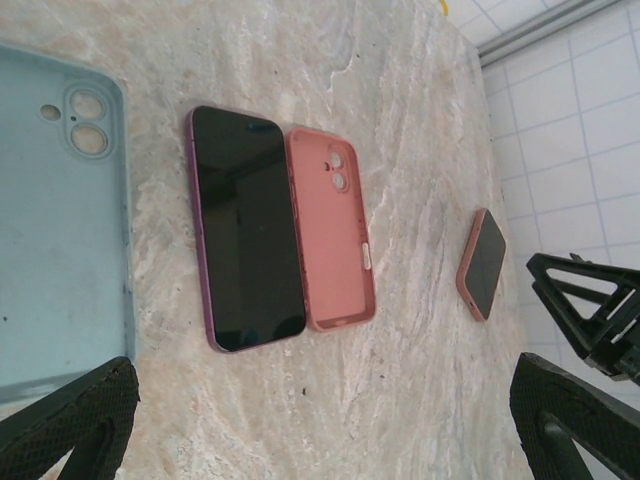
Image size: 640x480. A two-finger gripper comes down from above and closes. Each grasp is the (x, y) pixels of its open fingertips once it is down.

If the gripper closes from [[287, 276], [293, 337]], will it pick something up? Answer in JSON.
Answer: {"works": false, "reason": "finger_hits_object"}

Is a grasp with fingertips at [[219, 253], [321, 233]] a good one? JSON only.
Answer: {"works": false, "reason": "too_narrow"}

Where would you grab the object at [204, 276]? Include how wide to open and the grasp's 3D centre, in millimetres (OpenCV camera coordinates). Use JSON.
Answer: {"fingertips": [[190, 260], [306, 257]], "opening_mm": 90, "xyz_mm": [-40, 10, 250]}

